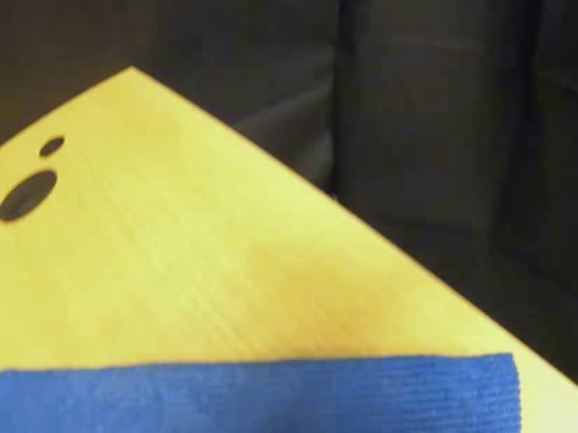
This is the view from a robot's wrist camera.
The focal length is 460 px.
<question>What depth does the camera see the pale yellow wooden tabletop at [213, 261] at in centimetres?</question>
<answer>~22 cm.</answer>
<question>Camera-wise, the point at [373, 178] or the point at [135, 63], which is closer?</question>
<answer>The point at [135, 63].</answer>
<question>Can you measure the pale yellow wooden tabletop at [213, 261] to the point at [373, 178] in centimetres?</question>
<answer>~53 cm.</answer>
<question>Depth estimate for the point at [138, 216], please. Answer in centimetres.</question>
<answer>~26 cm.</answer>
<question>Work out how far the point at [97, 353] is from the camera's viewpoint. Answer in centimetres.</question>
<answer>~19 cm.</answer>
